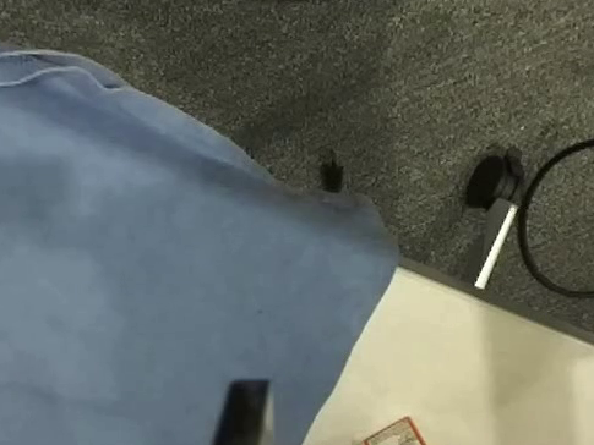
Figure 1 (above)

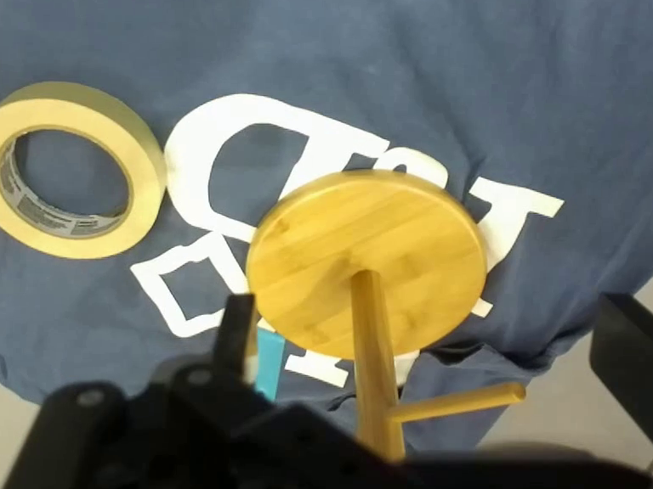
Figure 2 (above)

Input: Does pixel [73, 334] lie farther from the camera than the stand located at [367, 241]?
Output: yep
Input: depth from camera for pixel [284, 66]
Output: 13.6 inches
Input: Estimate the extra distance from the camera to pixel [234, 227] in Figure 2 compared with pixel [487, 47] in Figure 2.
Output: 2.9 inches
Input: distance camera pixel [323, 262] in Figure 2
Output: 16.4 inches
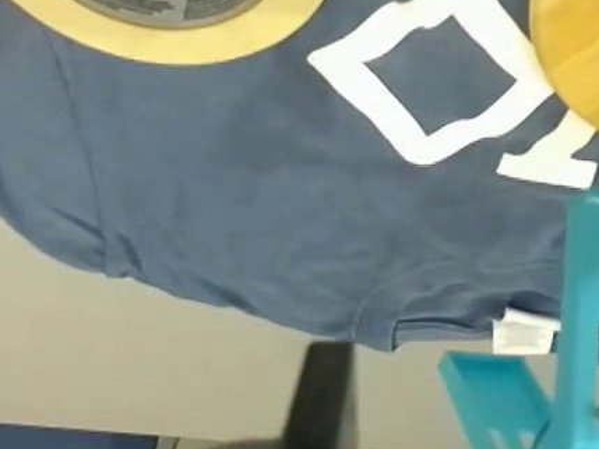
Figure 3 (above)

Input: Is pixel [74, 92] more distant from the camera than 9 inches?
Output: yep
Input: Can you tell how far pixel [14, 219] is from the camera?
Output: 19.2 inches
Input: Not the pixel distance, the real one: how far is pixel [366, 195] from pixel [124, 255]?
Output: 4.9 inches
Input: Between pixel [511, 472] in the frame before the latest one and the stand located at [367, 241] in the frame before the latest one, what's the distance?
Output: 12.3 inches
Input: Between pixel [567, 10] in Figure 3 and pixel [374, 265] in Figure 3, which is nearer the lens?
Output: pixel [567, 10] in Figure 3
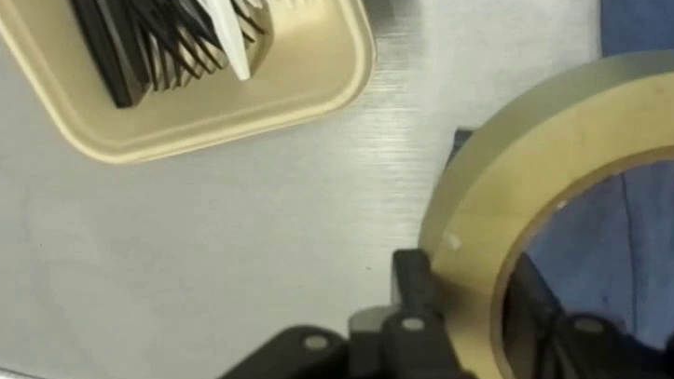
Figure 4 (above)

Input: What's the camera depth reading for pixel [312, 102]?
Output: 10.4 inches
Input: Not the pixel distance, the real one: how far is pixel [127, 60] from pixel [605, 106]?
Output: 9.1 inches
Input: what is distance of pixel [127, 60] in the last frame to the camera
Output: 12.2 inches
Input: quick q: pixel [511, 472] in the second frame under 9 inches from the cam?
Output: yep
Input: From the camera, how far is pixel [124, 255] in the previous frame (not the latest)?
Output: 19.7 inches
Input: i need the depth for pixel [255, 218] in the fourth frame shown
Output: 14.5 inches
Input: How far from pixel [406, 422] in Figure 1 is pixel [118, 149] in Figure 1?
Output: 9.3 inches
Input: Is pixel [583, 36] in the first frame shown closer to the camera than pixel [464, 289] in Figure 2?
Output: nope
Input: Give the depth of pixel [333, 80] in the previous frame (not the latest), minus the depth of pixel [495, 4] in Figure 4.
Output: 4.3 inches
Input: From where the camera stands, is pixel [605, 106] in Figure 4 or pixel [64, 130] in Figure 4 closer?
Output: pixel [605, 106] in Figure 4
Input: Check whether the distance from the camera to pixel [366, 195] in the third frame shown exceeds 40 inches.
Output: nope
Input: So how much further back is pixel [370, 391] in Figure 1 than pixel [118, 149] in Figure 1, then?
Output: 2.9 inches
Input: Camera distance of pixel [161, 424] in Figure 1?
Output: 20.0 inches
